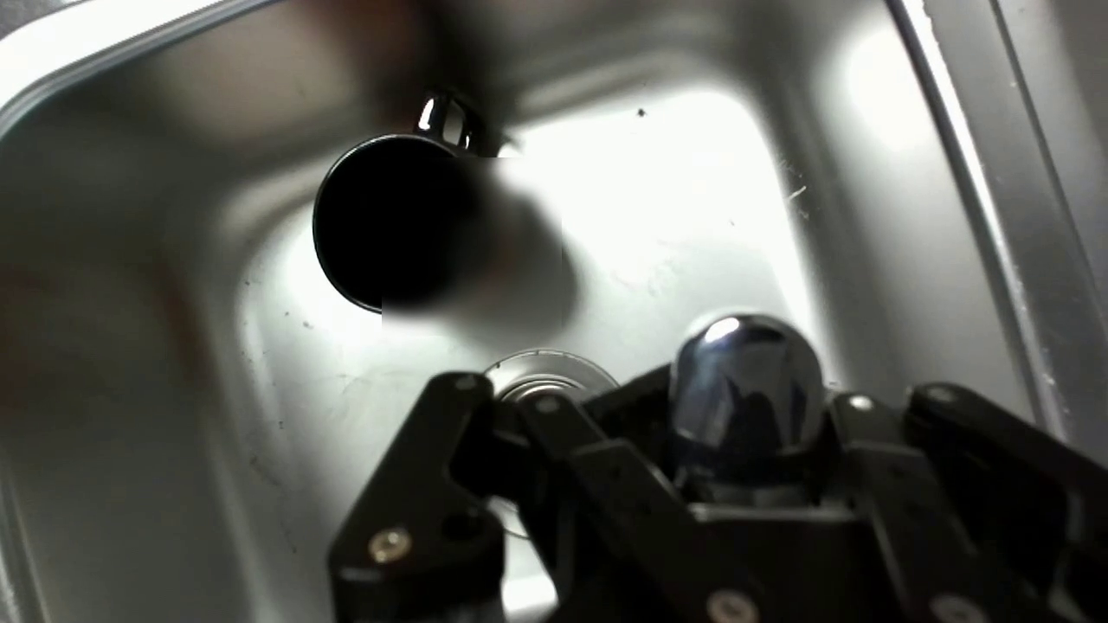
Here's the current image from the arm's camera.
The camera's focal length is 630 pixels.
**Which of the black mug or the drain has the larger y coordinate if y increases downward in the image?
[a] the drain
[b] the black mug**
a

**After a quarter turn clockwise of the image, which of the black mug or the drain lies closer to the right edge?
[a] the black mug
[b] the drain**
a

